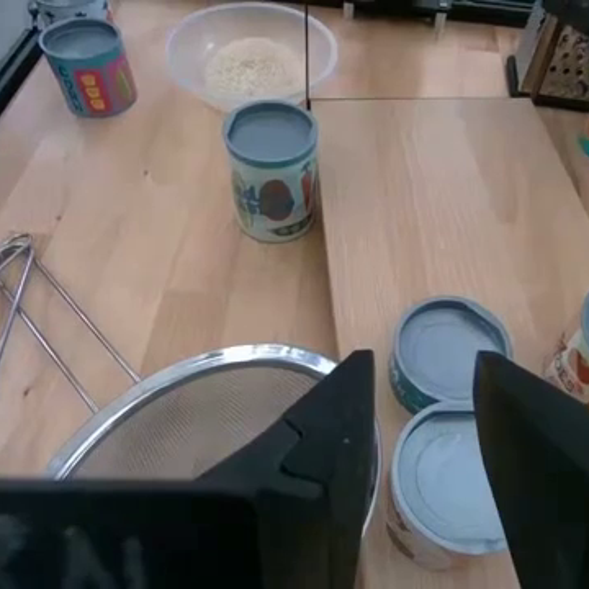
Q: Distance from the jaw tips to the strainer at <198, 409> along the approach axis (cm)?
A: 17.3
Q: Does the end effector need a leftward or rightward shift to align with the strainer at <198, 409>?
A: left
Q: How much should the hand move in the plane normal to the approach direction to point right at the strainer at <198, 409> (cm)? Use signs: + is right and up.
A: [-11.3, -11.7]
